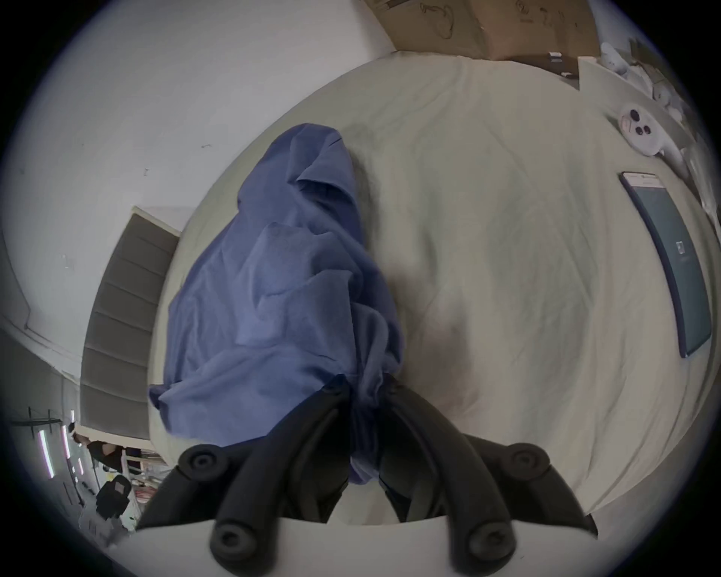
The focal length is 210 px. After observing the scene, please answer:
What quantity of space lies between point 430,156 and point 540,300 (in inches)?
6.08

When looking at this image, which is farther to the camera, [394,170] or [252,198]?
[252,198]

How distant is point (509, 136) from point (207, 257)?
0.49 m

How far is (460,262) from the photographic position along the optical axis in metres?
0.12

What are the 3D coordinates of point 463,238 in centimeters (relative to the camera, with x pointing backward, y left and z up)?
(-12.8, -6.8, 3.3)

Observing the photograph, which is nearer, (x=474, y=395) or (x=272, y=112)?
(x=474, y=395)

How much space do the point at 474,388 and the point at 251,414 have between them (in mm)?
185

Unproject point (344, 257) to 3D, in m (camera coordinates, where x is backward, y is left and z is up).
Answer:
(-0.135, 0.010, 0.020)

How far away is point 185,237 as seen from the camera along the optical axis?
0.71 meters

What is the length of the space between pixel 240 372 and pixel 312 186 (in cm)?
19.1

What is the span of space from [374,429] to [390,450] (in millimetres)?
15

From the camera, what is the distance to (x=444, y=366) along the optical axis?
0.357 ft

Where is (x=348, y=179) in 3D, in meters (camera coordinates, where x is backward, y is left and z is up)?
(-0.168, 0.010, 0.094)

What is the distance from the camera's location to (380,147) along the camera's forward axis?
207 mm

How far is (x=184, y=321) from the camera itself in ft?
1.07

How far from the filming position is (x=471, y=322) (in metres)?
0.11

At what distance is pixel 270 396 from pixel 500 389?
166 mm

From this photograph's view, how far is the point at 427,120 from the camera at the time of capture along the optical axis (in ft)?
0.62

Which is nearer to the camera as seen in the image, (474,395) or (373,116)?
(474,395)

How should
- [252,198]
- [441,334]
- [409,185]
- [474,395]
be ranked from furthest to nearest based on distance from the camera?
[252,198]
[409,185]
[441,334]
[474,395]

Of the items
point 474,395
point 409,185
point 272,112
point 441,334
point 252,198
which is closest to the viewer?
point 474,395

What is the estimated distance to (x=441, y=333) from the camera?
116mm

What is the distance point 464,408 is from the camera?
95 millimetres
